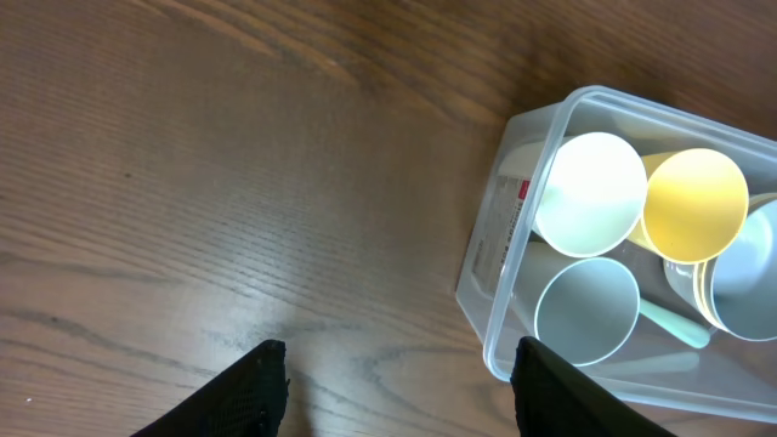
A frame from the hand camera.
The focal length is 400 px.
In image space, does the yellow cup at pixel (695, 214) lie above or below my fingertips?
above
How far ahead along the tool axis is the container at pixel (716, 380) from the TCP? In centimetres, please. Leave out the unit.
17.7
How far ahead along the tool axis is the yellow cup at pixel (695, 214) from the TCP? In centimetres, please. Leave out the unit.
17.3
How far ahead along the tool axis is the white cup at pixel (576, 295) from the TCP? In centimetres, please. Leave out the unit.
16.6
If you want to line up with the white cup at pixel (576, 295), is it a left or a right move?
right
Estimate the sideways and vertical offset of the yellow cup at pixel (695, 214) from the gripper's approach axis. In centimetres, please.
right 20.9 and down 4.3
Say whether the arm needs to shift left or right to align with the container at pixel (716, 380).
right
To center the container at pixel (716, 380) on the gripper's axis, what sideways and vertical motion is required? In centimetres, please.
right 28.8 and down 20.7
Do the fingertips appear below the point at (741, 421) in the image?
no
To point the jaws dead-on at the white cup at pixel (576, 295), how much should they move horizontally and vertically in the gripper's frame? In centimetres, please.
right 13.7 and down 10.6
